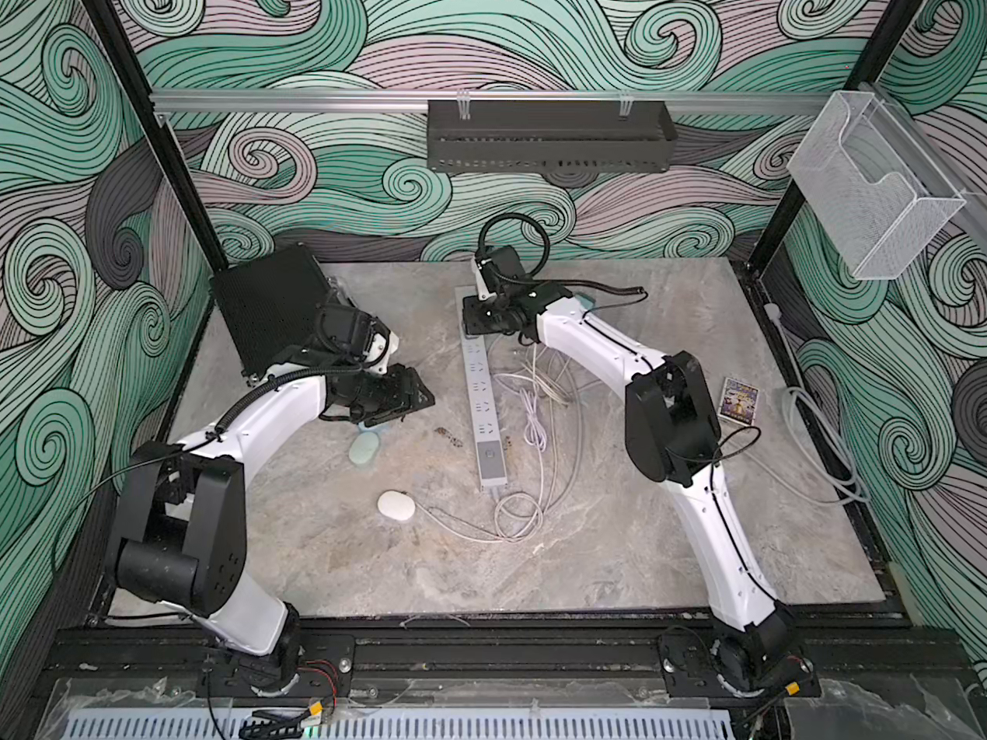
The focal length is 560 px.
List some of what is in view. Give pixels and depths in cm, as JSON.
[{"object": "white power strip", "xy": [490, 443], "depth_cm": 93.4}, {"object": "black base rail", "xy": [780, 664], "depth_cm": 68.5}, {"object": "lavender coiled cable", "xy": [535, 432], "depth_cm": 95.2}, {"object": "white earbud case", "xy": [396, 504], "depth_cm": 87.6}, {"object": "white slotted cable duct", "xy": [83, 731], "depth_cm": 70.7}, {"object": "grey cable right edge", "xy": [822, 459], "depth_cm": 96.2}]
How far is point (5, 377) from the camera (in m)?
0.691
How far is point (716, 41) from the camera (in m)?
0.907
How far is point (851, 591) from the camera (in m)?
0.815
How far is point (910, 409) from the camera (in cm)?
86.2
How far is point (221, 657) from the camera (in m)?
0.749
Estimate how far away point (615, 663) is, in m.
0.762
